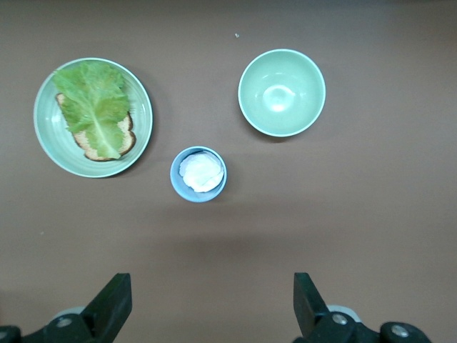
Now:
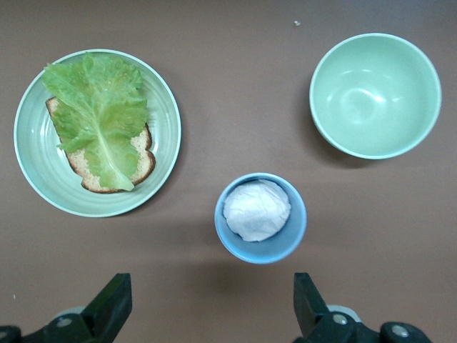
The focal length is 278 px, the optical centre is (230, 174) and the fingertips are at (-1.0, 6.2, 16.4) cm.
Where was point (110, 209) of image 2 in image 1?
[105, 172]
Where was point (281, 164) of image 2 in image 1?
[225, 140]
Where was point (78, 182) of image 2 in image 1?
[82, 154]
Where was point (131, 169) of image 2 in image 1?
[118, 144]
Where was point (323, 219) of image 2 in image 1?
[254, 178]
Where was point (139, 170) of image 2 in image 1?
[124, 145]
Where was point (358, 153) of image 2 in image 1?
[272, 132]
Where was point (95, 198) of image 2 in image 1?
[94, 164]
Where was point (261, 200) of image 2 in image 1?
[205, 164]
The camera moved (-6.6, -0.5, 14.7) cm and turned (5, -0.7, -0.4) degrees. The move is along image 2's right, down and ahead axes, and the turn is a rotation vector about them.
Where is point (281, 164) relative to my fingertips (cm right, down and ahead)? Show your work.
Match in image 1: (225, 140)
Lens distortion: small
Corrected for the turn = (225, 140) rotated by (-5, 0.7, 0.4) degrees = (229, 164)
Shift in x = 229 - 281 = -52 px
Pixels from centre = 229 - 230 = -1 px
Depth = (focal length × move right - pixels from centre × move ahead) / shift = (278 × (-6.6) - (-1) × 14.7) / (-52) = (-1834.8 - (-14.7)) / (-52) = -1820.1 / (-52) = 35.0 cm
Right of the camera = (x - centre x) × depth / focal length = (281 - 230) × 35.0 / 278 = 6.4 cm
Down from the camera = (y - centre y) × depth / focal length = (164 - 174) × 35.0 / 278 = -1.3 cm
From the fingertips = (right, down, depth) - fingertips = (6.4, -1.3, 35.0) - (-1.0, 6.2, 16.4) = (7.4, -7.5, 18.6) cm
Is that point where the fingertips would close? no
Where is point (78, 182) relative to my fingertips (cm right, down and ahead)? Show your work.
Match in image 1: (82, 154)
Lens distortion: small
Corrected for the turn = (82, 154) rotated by (-5, 0.7, 0.4) degrees = (87, 177)
Shift in x = 87 - 78 = 9 px, too small to triangulate
Depth ≈ 33.7 cm
Right of the camera ≈ -18.6 cm
Down from the camera ≈ 1.0 cm
From the fingertips = (right, down, depth) - fingertips = (-18.6, 1.0, 33.7) - (-1.0, 6.2, 16.4) = (-17.6, -5.2, 17.3) cm
Is that point where the fingertips would close? no
